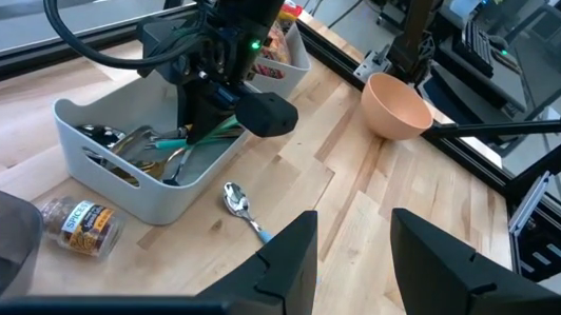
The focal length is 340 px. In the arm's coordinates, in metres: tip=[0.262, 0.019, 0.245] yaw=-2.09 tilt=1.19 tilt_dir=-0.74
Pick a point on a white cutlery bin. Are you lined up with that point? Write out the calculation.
White cutlery bin: at (143, 185)
Going straight down, the gripper lands: below the image
Error right in the image ≈ -0.086 m
Error up in the image ≈ 0.132 m
Image right, in the arm's axes = (cos(yaw), sin(yaw)) = (cos(-2.09), sin(-2.09)) = (-0.496, -0.868)
Image up, in the arm's axes = (-sin(yaw), cos(yaw)) = (0.868, -0.496)
Move = error right * image right + error up * image up = -0.086 * (-0.496, -0.868) + 0.132 * (0.868, -0.496) = (0.157, 0.009) m
Goal = tip + move = (0.262, 0.019) + (0.157, 0.009) = (0.419, 0.028) m
Distance to move = sqrt(0.157^2 + 0.009^2) = 0.157 m
Lined up (within 0.02 m)? 0.157 >= 0.02, so no
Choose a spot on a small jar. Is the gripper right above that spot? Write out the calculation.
Small jar: at (82, 223)
Going straight down, the gripper lands: below the image
Error right in the image ≈ -0.117 m
Error up in the image ≈ 0.096 m
Image right, in the arm's axes = (cos(yaw), sin(yaw)) = (cos(-2.09), sin(-2.09)) = (-0.496, -0.868)
Image up, in the arm's axes = (-sin(yaw), cos(yaw)) = (0.868, -0.496)
Move = error right * image right + error up * image up = -0.117 * (-0.496, -0.868) + 0.096 * (0.868, -0.496) = (0.141, 0.054) m
Goal = tip + move = (0.262, 0.019) + (0.141, 0.054) = (0.403, 0.073) m
Distance to move = sqrt(0.141^2 + 0.054^2) = 0.151 m
Lined up (within 0.02 m)? 0.151 >= 0.02, so no
